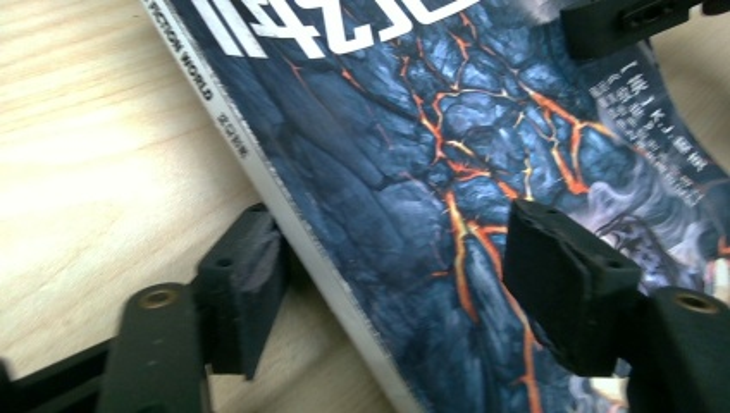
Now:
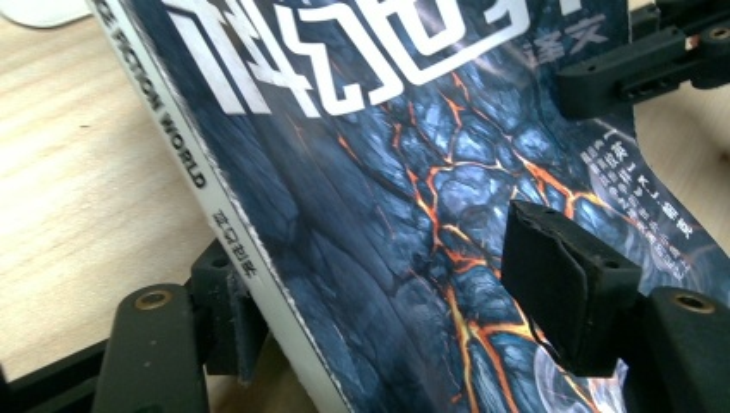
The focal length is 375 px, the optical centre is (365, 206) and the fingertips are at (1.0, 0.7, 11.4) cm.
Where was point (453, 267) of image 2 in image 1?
[454, 176]
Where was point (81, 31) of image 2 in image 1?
out of view
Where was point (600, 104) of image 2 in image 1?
[606, 38]
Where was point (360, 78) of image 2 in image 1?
[372, 19]
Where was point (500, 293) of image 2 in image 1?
[503, 200]
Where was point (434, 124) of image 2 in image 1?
[442, 57]
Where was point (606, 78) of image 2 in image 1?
[609, 7]
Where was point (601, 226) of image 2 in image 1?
[608, 152]
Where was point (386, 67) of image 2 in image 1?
[397, 10]
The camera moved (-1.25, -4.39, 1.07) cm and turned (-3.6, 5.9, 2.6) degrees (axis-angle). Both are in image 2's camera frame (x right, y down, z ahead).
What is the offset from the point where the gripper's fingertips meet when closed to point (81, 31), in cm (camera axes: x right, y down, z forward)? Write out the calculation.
In image 1: out of view, so can't triangulate
Depth by eye ~ 11.1 cm
Right of the camera = (x - centre x) * depth / focal length = (81 - 365) * 11.1 / 375 = -8.4 cm
Down from the camera = (y - centre y) * depth / focal length = (31 - 206) * 11.1 / 375 = -5.2 cm
From the fingertips = (right, down, depth) - fingertips = (-8.4, -5.2, 11.1) - (1.0, 0.7, 11.4) = (-9.4, -5.9, -0.3) cm
Is that point where the fingertips would close? no
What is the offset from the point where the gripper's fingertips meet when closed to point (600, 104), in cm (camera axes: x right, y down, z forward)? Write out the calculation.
In image 1: (606, 38)
Lens distortion: small
Corrected for the turn = (606, 38) rotated by (3.6, -5.9, -2.6) degrees = (553, 10)
Disparity in y = 10 - 104 = -94 px
Pixels from centre = 10 - 206 = -196 px
Depth = (focal length * move down - pixels from centre * move ahead) / disparity = (375 * (-4.39) - (-196) * 1.07) / (-94) = (-1646.25 - (-209.72)) / (-94) = -1436.53 / (-94) = 15.3 cm
Right of the camera = (x - centre x) * depth / focal length = (600 - 365) * 15.3 / 375 = 9.6 cm
Down from the camera = (y - centre y) * depth / focal length = (104 - 206) * 15.3 / 375 = -4.2 cm
From the fingertips = (right, down, depth) - fingertips = (9.6, -4.2, 15.3) - (1.0, 0.7, 11.4) = (8.6, -4.9, 3.9) cm
Is that point where the fingertips would close? no
